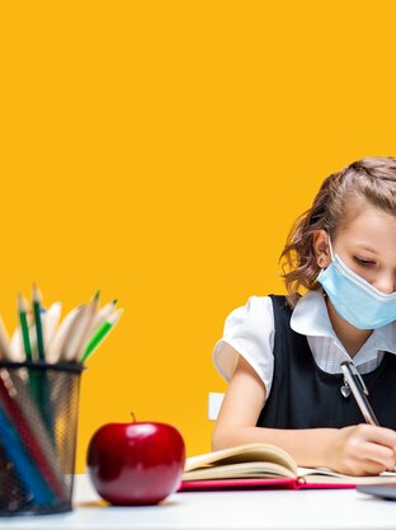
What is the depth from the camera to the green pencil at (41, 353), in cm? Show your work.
Edges: (34, 286), (48, 431)
Real size parallel to the image plane ≈ 10.2 cm
Apparent size = √((48 − 34)² + (431 − 286)²) = 146 px
Focal length ≈ 920 px
Depth = focal length × real size ÷ apparent size = 920 × 10.2 ÷ 146 = 64.3 cm
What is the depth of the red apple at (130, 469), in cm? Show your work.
Edges: (86, 462), (185, 462)
Real size parallel to the image plane ≈ 7.8 cm
Apparent size = 185 − 86 = 99 px
Depth = focal length × real size ÷ apparent size = 920 × 7.8 ÷ 99 = 72.5 cm
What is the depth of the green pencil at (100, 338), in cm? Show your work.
Edges: (122, 308), (80, 361)
Real size parallel to the image plane ≈ 5.2 cm
Apparent size = √((122 − 80)² + (361 − 308)²) = 68 px
Depth = focal length × real size ÷ apparent size = 920 × 5.2 ÷ 68 = 70.4 cm
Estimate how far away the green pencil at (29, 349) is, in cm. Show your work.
Edges: (32, 294), (38, 404)
Real size parallel to the image plane ≈ 7.7 cm
Apparent size = √((38 − 32)² + (404 − 294)²) = 110 px
Depth = focal length × real size ÷ apparent size = 920 × 7.7 ÷ 110 = 64.4 cm
